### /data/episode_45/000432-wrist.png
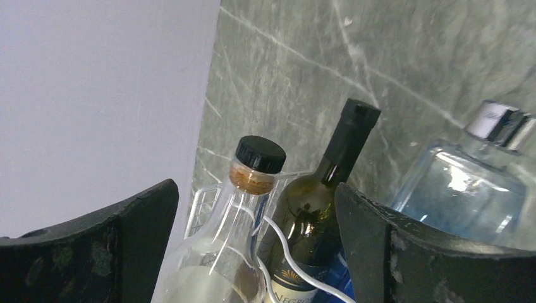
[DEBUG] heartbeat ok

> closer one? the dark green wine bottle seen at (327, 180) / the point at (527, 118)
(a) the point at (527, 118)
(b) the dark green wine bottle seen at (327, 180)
a
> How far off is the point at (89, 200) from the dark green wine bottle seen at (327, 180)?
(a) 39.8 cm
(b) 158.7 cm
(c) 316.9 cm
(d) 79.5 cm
a
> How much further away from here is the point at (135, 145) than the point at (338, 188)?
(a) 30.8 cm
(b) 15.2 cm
a
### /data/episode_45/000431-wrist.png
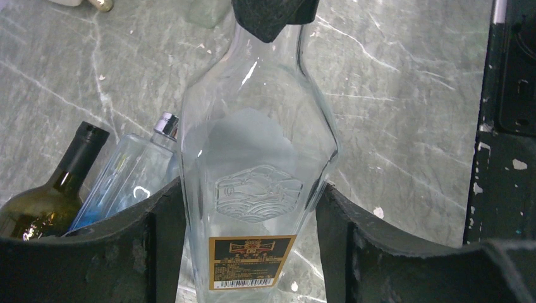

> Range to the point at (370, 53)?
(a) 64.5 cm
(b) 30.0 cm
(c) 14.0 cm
b
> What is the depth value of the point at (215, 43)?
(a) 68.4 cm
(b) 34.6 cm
b
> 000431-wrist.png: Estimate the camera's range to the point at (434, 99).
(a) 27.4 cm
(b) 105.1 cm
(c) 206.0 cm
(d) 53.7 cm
a
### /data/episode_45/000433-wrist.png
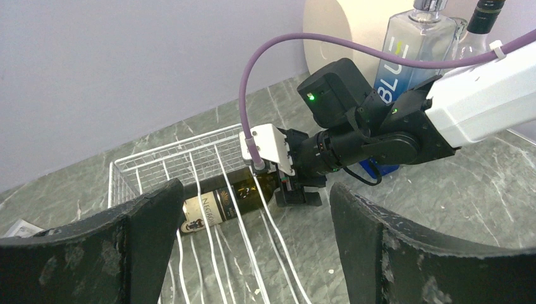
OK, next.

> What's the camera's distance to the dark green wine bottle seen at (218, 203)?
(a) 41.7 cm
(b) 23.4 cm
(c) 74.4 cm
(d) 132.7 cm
a
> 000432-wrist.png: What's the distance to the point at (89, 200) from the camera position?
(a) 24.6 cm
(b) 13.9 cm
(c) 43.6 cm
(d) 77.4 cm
c
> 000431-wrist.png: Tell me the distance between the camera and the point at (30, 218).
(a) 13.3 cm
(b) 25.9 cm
b
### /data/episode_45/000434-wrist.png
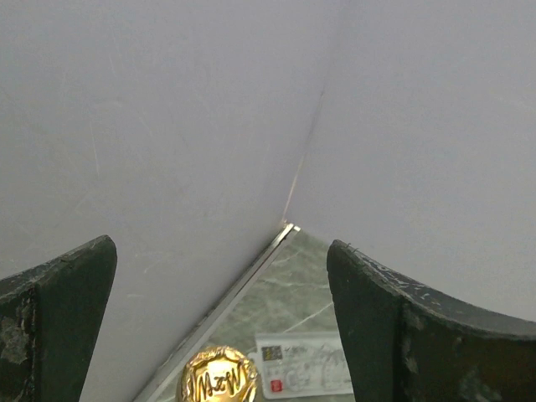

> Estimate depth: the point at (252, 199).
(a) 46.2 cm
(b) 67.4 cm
a
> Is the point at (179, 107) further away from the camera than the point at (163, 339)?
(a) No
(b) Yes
a
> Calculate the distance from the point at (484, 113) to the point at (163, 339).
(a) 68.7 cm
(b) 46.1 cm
b
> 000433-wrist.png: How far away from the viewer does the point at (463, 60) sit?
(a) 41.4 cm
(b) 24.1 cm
b
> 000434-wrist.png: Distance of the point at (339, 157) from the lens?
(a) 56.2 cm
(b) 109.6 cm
a
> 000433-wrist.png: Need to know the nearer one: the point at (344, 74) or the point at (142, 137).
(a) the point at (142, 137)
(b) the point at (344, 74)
b
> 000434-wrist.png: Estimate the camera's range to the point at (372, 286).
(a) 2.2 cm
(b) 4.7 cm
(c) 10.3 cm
c
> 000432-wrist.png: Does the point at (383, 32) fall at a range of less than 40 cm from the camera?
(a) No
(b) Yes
b
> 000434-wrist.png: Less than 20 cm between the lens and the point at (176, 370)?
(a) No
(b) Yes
a
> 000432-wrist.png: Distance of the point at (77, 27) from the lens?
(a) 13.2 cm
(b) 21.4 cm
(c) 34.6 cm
c
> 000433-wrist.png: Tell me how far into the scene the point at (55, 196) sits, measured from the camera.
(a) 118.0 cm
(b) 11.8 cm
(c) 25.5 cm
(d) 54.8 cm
d
